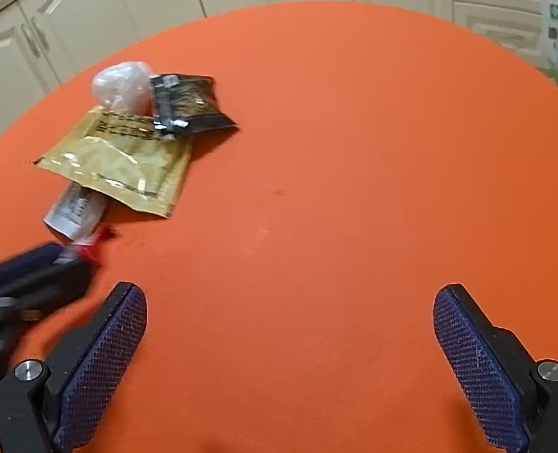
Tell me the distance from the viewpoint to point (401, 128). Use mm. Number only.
221

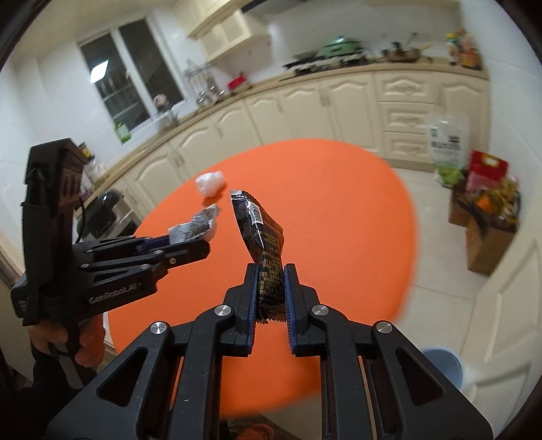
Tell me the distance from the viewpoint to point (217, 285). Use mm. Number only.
224

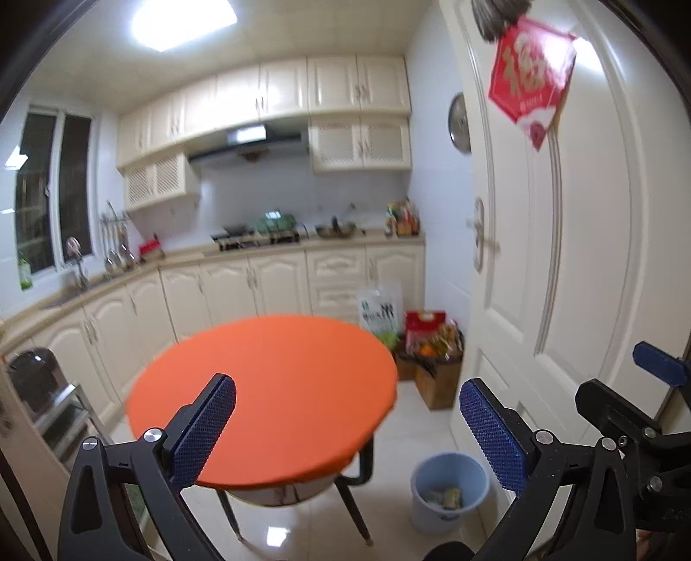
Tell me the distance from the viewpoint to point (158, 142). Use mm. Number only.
1796

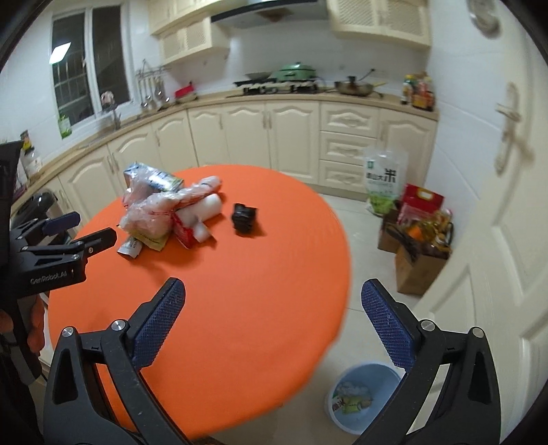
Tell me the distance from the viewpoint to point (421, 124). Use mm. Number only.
1005

